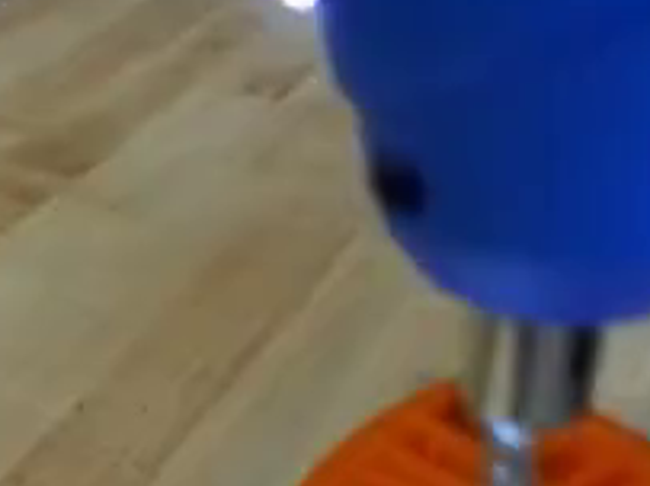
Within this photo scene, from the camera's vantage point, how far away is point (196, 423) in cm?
42.7

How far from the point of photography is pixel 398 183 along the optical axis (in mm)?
89

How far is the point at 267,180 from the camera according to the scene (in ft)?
1.949

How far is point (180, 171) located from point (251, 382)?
0.563 feet

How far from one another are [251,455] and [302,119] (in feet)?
0.933

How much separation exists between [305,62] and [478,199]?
65.2 cm

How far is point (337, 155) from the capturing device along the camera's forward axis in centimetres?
62.9

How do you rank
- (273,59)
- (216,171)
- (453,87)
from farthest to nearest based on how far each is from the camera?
(273,59) > (216,171) > (453,87)

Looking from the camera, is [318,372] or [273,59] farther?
[273,59]

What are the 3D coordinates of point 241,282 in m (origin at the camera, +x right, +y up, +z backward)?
(-0.037, -0.018, -0.511)

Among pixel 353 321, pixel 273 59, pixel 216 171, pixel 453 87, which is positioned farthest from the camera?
pixel 273 59

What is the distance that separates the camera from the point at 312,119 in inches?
26.08

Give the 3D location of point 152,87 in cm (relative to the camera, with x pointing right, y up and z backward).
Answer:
(-9.9, 8.8, -66.8)

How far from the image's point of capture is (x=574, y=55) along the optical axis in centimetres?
7.6

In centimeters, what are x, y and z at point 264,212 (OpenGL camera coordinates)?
(-3.0, 1.4, -56.6)

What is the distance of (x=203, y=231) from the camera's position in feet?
1.784

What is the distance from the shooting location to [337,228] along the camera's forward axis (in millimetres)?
563

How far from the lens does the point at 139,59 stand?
2.297 ft

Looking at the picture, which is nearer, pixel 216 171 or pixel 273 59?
pixel 216 171

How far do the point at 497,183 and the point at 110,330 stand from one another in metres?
0.399

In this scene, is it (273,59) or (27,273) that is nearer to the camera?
(27,273)

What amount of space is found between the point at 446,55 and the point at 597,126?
0.035 feet
